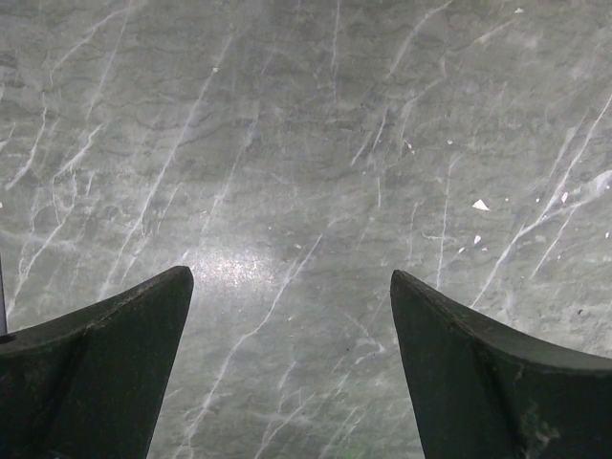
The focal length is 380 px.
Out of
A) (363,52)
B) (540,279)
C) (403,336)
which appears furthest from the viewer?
(540,279)

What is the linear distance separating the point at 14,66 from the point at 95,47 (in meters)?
0.045

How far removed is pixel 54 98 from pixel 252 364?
21.3cm

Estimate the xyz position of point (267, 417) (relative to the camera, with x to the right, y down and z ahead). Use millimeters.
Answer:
(-29, 144, 289)

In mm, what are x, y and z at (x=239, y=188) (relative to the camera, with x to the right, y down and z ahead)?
(-41, -27, 237)

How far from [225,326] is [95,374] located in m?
0.185

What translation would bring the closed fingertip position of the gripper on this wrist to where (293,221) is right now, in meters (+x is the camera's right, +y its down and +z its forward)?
(-0.009, -0.026, 0.097)

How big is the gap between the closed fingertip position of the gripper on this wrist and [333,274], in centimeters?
11.3

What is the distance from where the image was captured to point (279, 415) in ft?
0.951

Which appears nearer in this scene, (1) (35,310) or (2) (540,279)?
(1) (35,310)

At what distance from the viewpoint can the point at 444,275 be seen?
268 millimetres

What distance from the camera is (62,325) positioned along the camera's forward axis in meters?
0.085

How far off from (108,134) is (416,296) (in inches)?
7.83

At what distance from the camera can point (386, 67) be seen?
0.224 metres

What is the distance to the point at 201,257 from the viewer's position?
247 millimetres

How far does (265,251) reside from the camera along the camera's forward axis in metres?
0.250

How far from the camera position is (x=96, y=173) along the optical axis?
0.741 feet

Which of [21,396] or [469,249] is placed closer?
[21,396]

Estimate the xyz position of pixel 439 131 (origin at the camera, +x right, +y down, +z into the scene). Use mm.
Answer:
(86, -64, 238)

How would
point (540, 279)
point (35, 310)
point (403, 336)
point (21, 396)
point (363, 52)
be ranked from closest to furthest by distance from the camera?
point (21, 396), point (403, 336), point (363, 52), point (35, 310), point (540, 279)

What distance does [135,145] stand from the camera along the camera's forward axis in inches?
8.80

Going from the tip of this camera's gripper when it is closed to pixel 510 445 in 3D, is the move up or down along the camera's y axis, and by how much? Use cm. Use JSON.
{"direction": "down", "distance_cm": 2.0}

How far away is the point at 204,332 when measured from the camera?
263 mm

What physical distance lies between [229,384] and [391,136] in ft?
0.691

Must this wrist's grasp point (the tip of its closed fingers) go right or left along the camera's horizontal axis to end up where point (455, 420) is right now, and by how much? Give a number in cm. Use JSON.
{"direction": "right", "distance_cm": 3.4}

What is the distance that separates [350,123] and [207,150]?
0.292ft

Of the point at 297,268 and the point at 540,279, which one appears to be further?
the point at 540,279
